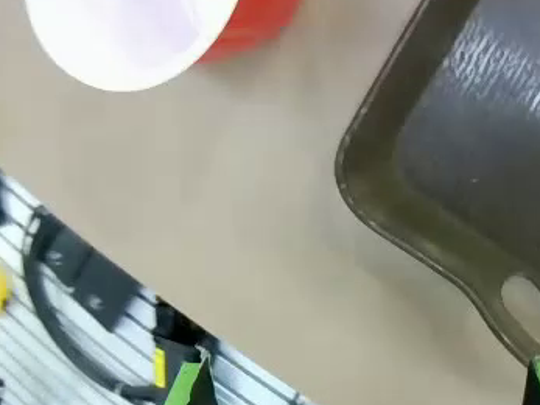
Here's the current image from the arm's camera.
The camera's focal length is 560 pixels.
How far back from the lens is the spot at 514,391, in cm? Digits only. 27.8
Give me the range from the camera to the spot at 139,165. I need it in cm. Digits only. 33.4
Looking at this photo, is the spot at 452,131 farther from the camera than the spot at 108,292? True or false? False
